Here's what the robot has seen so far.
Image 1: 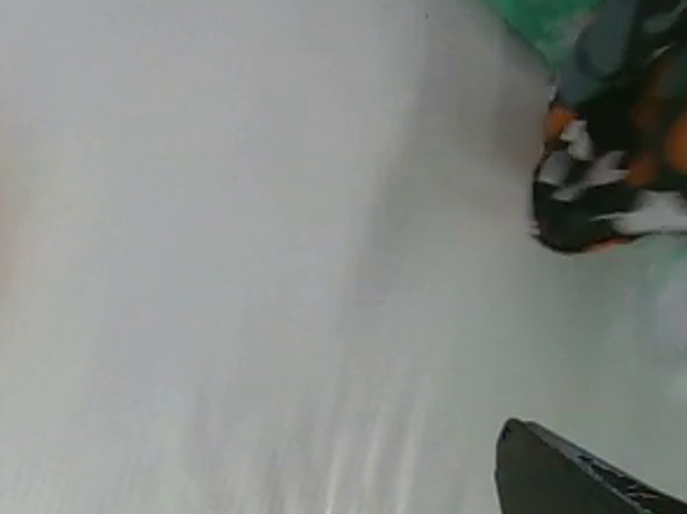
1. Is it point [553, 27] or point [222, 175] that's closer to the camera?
point [222, 175]
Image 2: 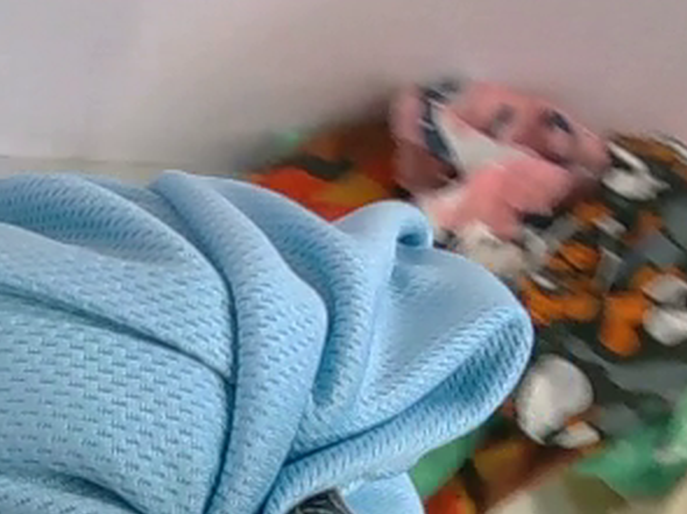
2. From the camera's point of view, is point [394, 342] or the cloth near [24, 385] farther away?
point [394, 342]
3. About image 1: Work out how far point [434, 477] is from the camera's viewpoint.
372 millimeters
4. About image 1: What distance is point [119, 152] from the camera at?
351 millimeters
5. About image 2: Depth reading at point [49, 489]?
89 millimeters
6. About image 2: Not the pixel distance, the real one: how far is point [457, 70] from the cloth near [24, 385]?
606 millimeters
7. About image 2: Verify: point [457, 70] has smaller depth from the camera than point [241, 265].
no
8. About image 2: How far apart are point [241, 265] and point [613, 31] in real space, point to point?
615 millimeters
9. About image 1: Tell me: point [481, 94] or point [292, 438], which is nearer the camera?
point [292, 438]
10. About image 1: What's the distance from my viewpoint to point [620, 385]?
418 millimeters
